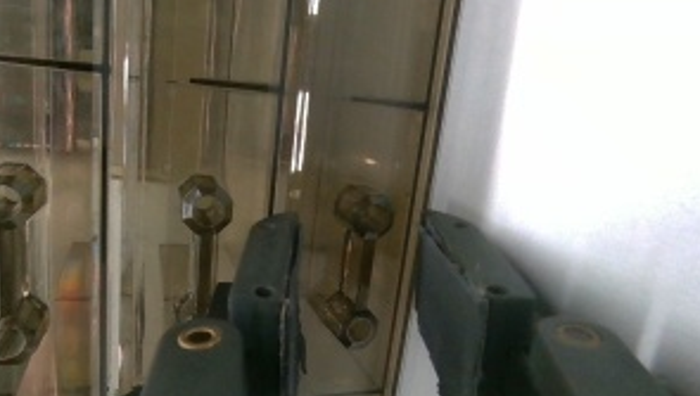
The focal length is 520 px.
**How far into the scene is the spot at x=302, y=288, counting from the camera? No need to be exact. Use a full sentence.**
The spot at x=302, y=288 is at a depth of 98 mm.

**What's the camera's distance to the spot at x=217, y=276? No need to be exact. Use a full sentence.**
The spot at x=217, y=276 sits 89 mm from the camera.

**please estimate depth for the spot at x=478, y=278
No need to be exact. Use a full sentence.**
The spot at x=478, y=278 sits 75 mm from the camera.

**Tell me the distance from the camera to the spot at x=176, y=46. No need to be exact. Use a full sentence.**
The spot at x=176, y=46 appears at a camera distance of 80 mm.

**What distance is the spot at x=608, y=43 from the camera at? No need to be exact. Use a full sentence.**
The z-distance from the camera to the spot at x=608, y=43 is 82 mm.

**Estimate the true distance between the spot at x=202, y=228 and the spot at x=176, y=46. No need to be exact. Use a full sentence.**
Going straight from the spot at x=202, y=228 to the spot at x=176, y=46 covers 29 mm.

